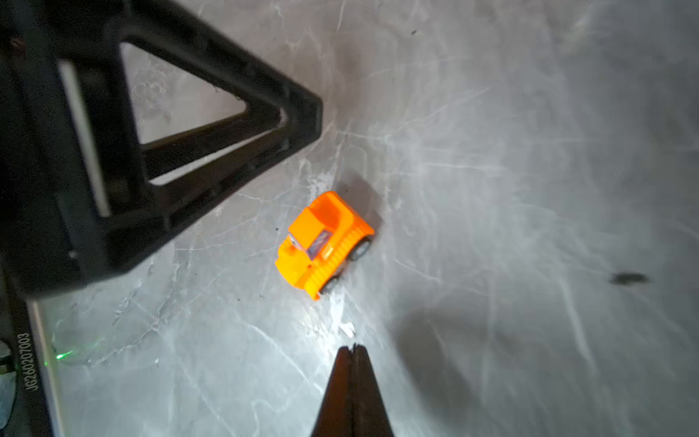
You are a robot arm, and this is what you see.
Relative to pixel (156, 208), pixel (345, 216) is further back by 4.8 cm.
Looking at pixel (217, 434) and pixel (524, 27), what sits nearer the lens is pixel (524, 27).
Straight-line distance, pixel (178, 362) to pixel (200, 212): 13.0 cm.
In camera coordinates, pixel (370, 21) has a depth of 14.9 cm.
